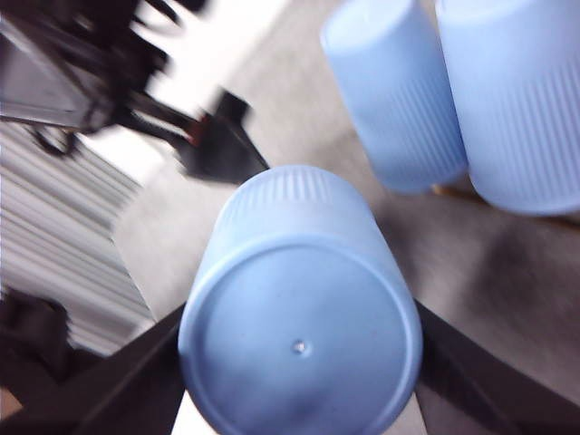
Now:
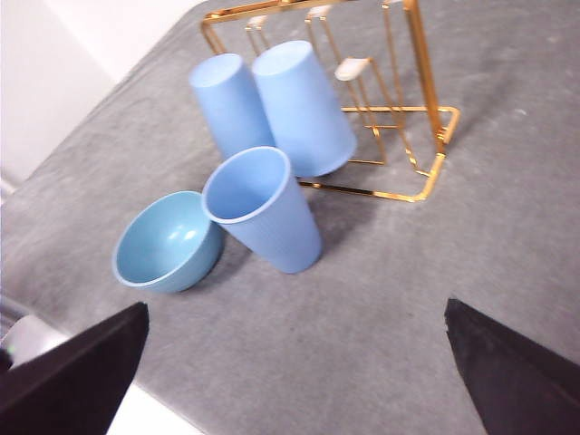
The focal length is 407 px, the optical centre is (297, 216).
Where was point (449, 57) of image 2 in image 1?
out of view
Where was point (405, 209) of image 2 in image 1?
out of view
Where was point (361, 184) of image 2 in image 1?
out of view
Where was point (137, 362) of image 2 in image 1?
on the gripper
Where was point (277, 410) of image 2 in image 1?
out of view
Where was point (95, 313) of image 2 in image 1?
hidden
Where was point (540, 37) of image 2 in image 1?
out of view
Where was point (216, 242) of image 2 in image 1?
hidden
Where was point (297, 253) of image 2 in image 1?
hidden
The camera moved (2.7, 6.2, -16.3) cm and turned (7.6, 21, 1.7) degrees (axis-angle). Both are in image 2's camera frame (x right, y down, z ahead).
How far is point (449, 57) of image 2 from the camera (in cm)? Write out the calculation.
Same point in image 1: out of view, so can't triangulate
Estimated depth: about 50.2 cm
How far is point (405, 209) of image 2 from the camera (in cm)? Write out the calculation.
Same point in image 1: out of view, so can't triangulate
Estimated depth: about 39.2 cm
